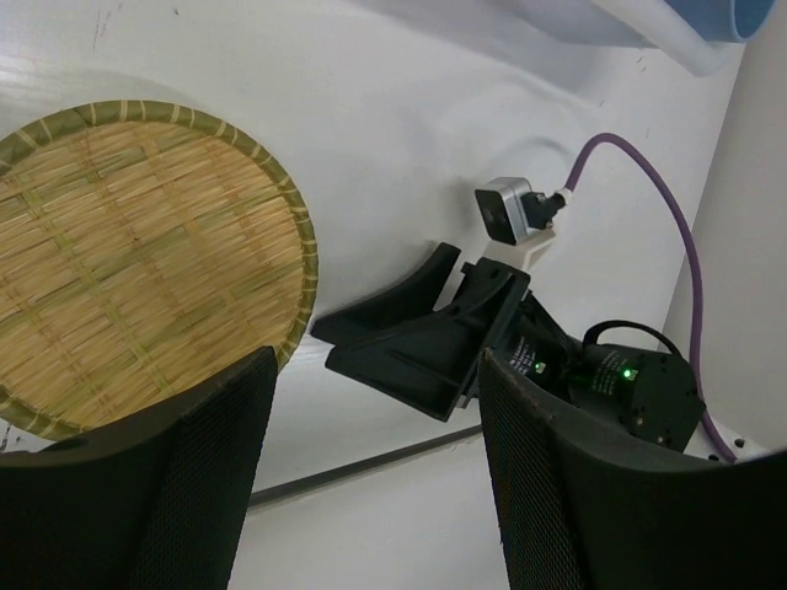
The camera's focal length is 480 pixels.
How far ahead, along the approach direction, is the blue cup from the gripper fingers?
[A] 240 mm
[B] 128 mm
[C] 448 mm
[A]
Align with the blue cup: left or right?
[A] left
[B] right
[B]
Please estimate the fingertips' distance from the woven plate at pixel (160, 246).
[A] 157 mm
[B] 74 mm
[A]
